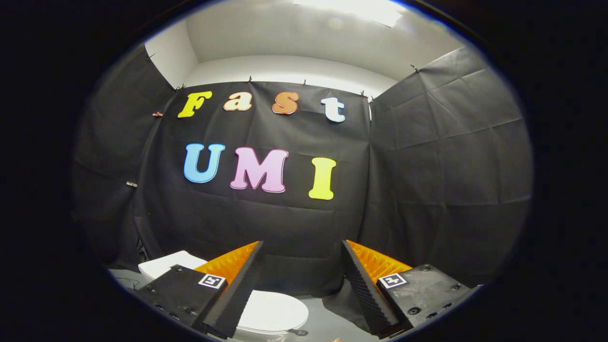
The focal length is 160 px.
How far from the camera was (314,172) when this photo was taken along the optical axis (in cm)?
106.3

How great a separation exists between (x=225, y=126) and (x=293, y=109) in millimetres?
554

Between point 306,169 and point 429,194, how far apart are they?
80.3cm

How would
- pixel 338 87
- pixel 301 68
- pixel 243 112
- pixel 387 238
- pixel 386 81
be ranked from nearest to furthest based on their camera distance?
pixel 387 238 < pixel 243 112 < pixel 338 87 < pixel 301 68 < pixel 386 81

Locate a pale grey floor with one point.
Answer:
(326, 320)

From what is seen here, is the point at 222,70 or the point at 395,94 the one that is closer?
the point at 395,94

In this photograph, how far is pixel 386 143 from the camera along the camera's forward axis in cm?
102.9

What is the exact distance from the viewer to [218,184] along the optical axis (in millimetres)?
956

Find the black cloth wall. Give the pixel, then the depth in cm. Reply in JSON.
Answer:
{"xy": [282, 225], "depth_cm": 96.0}

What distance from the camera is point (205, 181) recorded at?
940 millimetres

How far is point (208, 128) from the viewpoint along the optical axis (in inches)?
39.91

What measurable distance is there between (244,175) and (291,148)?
1.267 feet

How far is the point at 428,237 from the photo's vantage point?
524 mm

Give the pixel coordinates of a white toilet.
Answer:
(270, 313)

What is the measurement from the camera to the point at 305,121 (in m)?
1.156

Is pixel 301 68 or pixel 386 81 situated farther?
pixel 386 81

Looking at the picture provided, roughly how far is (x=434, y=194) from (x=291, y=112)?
1.170 m

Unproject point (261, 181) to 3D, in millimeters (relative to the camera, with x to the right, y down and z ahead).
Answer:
(-281, 76, 1008)

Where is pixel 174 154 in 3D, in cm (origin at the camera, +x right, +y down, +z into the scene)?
(-102.3, -15.5, 90.8)

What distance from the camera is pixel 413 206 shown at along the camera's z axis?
27.54 inches
